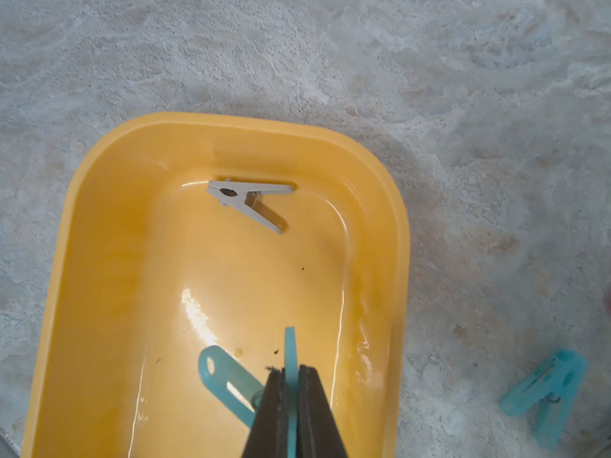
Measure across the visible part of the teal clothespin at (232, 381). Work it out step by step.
Actual size ≈ 2.5 cm
Edge pixels: (217, 398), (245, 369)
Size in the image = √((245 − 217)² + (398 − 369)²) = 40 px
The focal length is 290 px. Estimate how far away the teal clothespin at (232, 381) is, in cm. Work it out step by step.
Depth = focal length × actual size ÷ size in the image = 290 × 2.5 ÷ 40 = 18.1 cm
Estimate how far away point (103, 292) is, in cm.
16.2
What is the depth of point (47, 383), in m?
0.13
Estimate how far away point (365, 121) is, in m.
0.20
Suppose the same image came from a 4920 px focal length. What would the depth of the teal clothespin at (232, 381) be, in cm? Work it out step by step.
Depth = focal length × actual size ÷ size in the image = 4920 × 2.5 ÷ 40 = 307.5 cm
